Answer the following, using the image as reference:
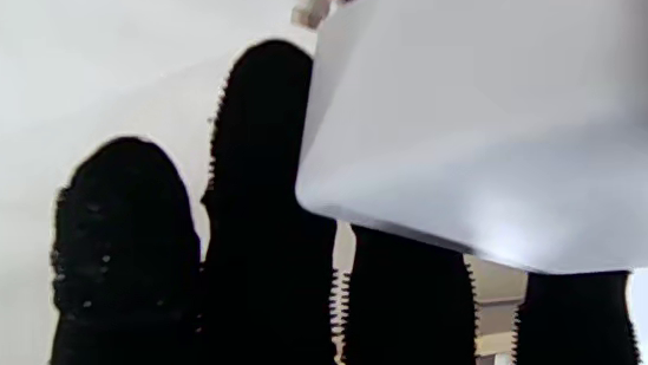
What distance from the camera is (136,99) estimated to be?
61.4 centimetres

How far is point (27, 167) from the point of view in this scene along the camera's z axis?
561mm

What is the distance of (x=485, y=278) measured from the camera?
812mm

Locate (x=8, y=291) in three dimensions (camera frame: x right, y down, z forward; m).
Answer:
(-0.245, 0.087, 0.545)

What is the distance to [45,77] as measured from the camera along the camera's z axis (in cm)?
57.3

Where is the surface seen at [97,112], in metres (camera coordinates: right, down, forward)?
(-0.192, -0.059, 0.594)

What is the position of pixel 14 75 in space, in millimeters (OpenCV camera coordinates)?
(-244, -85, 560)

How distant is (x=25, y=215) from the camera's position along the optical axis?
21.93 inches

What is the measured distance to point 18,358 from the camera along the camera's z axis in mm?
543

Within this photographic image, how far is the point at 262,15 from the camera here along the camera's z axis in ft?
2.291

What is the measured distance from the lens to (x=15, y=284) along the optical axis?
1.797ft

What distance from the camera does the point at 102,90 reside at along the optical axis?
59.8 centimetres
